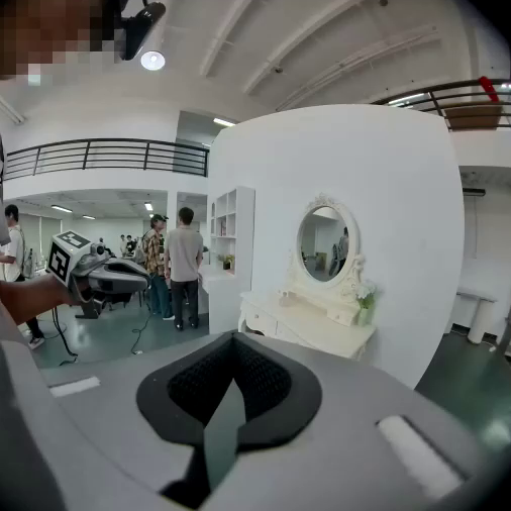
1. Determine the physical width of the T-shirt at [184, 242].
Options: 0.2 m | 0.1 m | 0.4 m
0.4 m
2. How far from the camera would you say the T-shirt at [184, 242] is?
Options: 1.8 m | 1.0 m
1.8 m
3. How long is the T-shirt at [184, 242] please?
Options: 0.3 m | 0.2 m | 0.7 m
0.7 m
